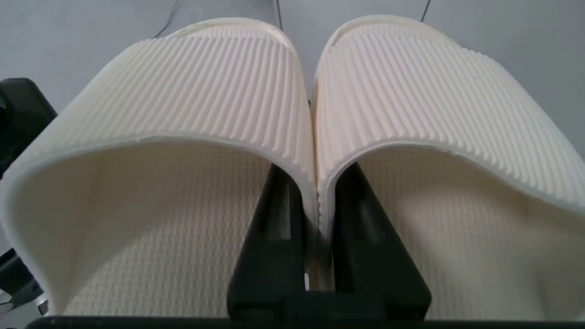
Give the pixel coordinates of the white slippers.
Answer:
(219,119)

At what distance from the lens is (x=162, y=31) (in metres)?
0.979
